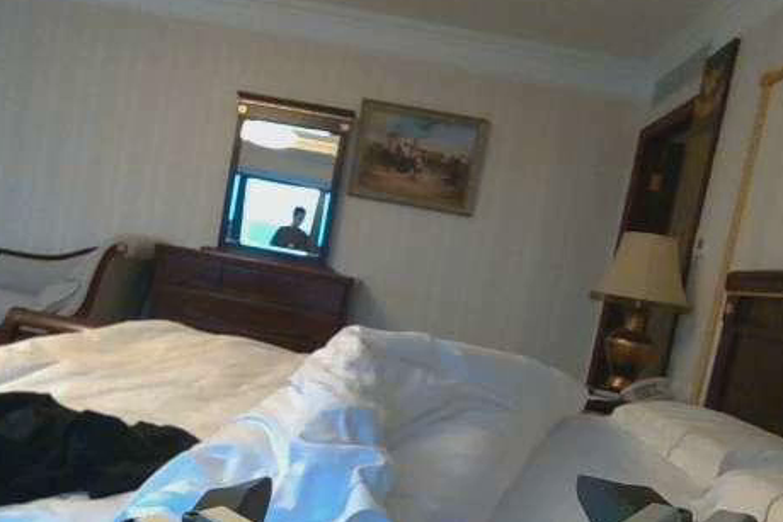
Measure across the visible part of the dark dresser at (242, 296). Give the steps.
Physical span ~ 112.1 cm
Edge pixels: (153, 282), (344, 314)
Span in pixels = sqrt((344 - 153)**2 + (314 - 282)**2) = 194 px
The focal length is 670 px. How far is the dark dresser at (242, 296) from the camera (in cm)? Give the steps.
Depth = focal length * physical span / span in pixels = 670 * 112.1 / 194 = 387.1 cm
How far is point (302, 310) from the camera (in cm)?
386.3
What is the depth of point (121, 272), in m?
3.783
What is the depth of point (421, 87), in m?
4.195
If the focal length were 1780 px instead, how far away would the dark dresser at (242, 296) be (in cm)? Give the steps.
Depth = focal length * physical span / span in pixels = 1780 * 112.1 / 194 = 1028.5 cm
